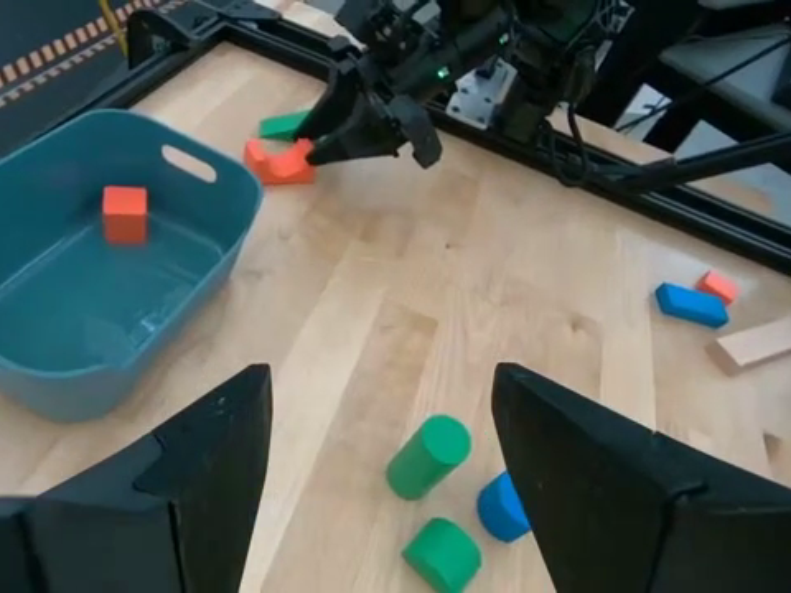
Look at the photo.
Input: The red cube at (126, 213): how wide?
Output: 3.1 centimeters.
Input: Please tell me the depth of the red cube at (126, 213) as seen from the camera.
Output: 38.6 centimeters.
